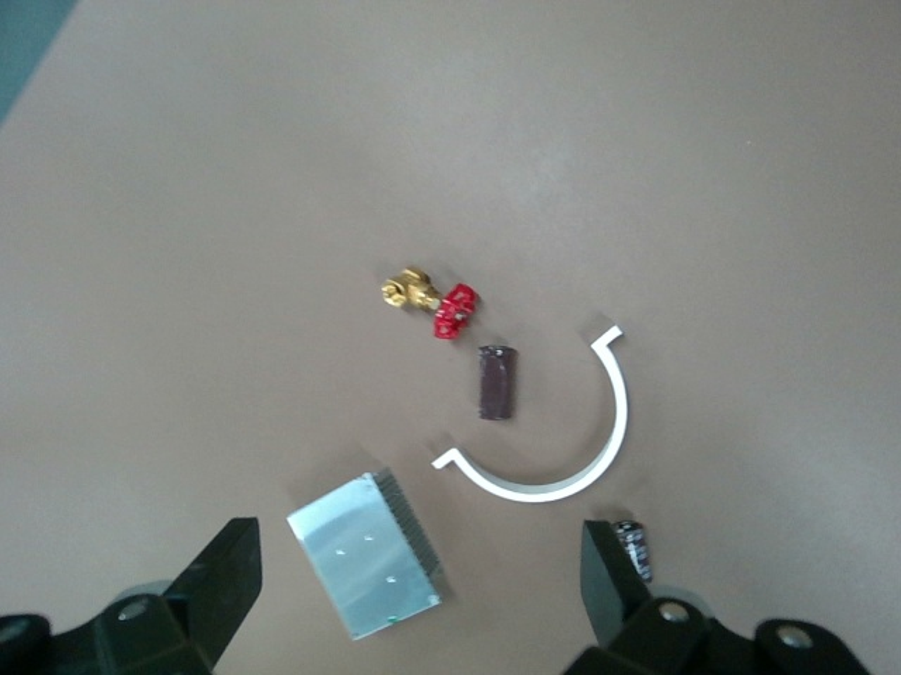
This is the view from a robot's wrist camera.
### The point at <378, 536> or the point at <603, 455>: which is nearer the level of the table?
The point at <603, 455>

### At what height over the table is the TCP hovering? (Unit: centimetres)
32.5 cm

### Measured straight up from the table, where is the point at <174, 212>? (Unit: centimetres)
0.0 cm

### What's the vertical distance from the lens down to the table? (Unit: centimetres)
47.6 cm

